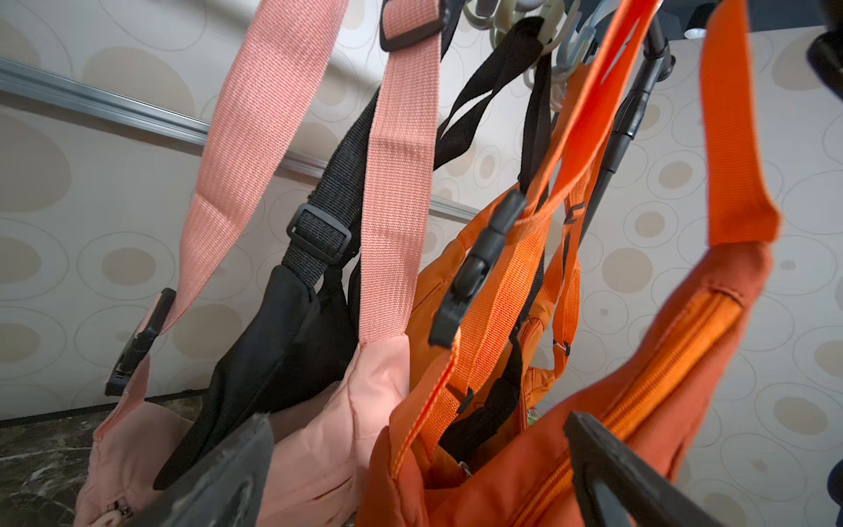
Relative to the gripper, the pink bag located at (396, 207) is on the left.
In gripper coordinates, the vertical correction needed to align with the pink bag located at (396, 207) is 3.8 centimetres up.
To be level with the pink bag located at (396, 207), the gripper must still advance 10.4 centimetres.
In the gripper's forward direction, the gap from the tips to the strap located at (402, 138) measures 11.5 centimetres.
